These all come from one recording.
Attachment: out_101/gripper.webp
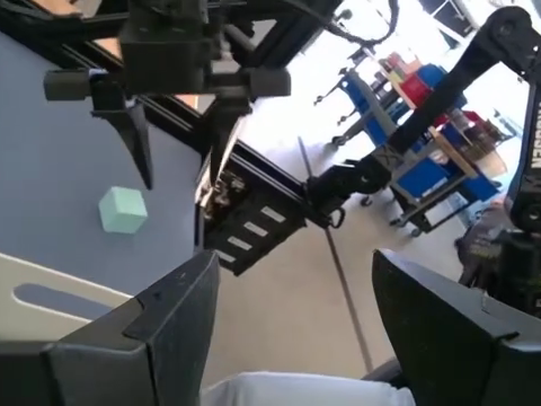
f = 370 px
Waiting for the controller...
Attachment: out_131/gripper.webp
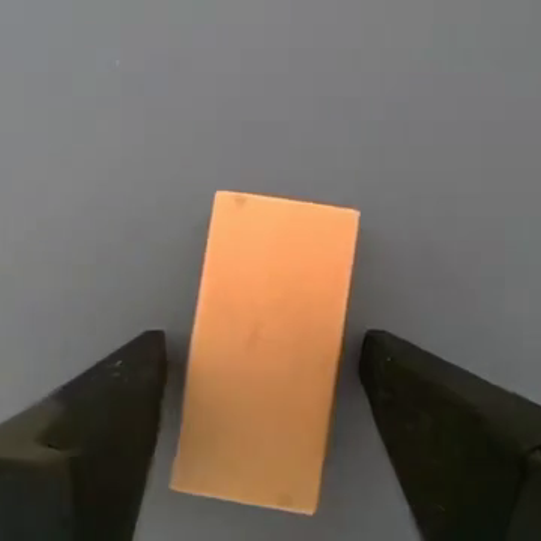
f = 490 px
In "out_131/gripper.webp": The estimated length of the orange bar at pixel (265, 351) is 5.6 cm.
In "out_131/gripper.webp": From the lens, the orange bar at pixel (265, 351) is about 9.0 cm away.
